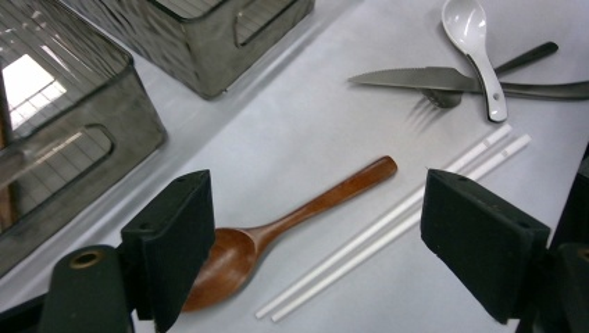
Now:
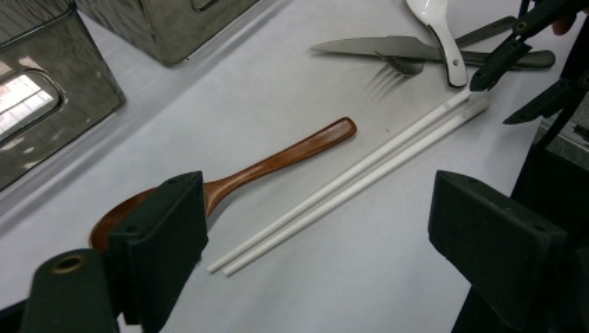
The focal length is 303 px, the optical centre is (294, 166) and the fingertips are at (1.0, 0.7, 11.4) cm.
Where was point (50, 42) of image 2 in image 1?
[112, 96]
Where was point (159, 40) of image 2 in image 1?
[201, 77]
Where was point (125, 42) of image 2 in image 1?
[164, 73]
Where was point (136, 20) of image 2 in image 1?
[181, 58]
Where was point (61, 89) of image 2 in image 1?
[115, 138]
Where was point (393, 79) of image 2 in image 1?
[431, 113]
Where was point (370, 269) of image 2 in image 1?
[413, 316]
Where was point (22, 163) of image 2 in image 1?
[75, 205]
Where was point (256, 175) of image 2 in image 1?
[300, 219]
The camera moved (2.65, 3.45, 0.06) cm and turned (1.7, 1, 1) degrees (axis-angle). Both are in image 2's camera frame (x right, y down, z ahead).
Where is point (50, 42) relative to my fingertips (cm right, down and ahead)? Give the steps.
Same point in image 1: (112, 96)
Lens distortion: small
With the camera's turn undone = (112, 96) rotated by (-1.7, -1, -1) degrees = (105, 108)
Parallax in y = 108 − 42 = 66 px
Pixels from centre = 108 − 166 = -58 px
Depth = (focal length × move down − pixels from centre × move ahead) / parallax = (303 × 3.45 − (-58) × 0.06) / 66 = (1045.35 − (-3.48)) / 66 = 1048.83 / 66 = 15.9 cm
Right of the camera ≈ -13.0 cm
Down from the camera ≈ -6.6 cm
From the fingertips = (right, down, depth) − fingertips = (-13.0, -6.6, 15.9) − (1.0, 0.7, 11.4) = (-14.0, -7.3, 4.5) cm
If I closed now, would that point be between the fingertips? no
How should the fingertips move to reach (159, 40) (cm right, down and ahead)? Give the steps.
Same point in image 1: (201, 77)
Lens distortion: small
With the camera's turn undone = (201, 77) rotated by (-1.7, -1, -1) degrees = (195, 88)
Parallax in y = 88 − 40 = 48 px
Pixels from centre = 88 − 166 = -78 px
Depth = (focal length × move down − pixels from centre × move ahead) / parallax = (303 × 3.45 − (-78) × 0.06) / 48 = (1045.35 − (-4.68)) / 48 = 1050.03 / 48 = 21.9 cm
Right of the camera ≈ -9.9 cm
Down from the camera ≈ -9.2 cm
From the fingertips = (right, down, depth) − fingertips = (-9.9, -9.2, 21.9) − (1.0, 0.7, 11.4) = (-10.9, -9.9, 10.5) cm
If I closed now, would that point be between the fingertips? no
